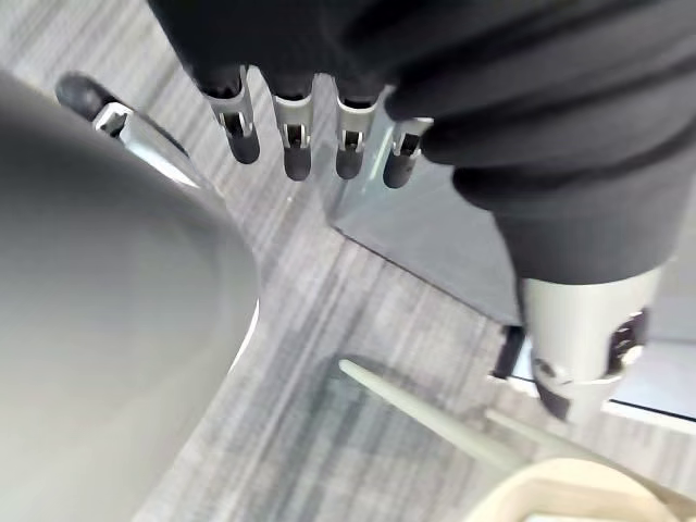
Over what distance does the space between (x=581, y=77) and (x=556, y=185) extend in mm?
25

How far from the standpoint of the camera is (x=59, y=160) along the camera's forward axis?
0.063 meters

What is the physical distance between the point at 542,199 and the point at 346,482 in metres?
0.730

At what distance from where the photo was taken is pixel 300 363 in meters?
0.651

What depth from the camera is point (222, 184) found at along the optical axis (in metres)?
0.624

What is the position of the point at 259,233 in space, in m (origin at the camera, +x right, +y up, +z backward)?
(-0.192, 0.075, -0.642)

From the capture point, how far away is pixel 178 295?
11.4 cm

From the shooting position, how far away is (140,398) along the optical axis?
0.067 meters

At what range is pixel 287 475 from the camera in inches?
24.53

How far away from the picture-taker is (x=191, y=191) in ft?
0.555

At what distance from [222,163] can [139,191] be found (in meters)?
0.587

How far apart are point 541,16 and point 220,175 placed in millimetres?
660

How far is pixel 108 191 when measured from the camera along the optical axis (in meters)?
0.092

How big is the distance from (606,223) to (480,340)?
77.3 centimetres

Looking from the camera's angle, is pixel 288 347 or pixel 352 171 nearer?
pixel 352 171

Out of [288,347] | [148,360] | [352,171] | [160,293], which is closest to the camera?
[148,360]

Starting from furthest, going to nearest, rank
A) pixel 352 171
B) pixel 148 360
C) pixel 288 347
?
pixel 288 347 > pixel 352 171 > pixel 148 360

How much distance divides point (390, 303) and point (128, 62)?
0.672 meters

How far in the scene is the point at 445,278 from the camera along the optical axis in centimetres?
75.3

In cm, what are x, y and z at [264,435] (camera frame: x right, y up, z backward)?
(-17.4, -30.8, -61.8)

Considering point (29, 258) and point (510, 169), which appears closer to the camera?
point (29, 258)

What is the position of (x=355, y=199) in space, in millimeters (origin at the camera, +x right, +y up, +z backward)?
(-5, 151, -688)
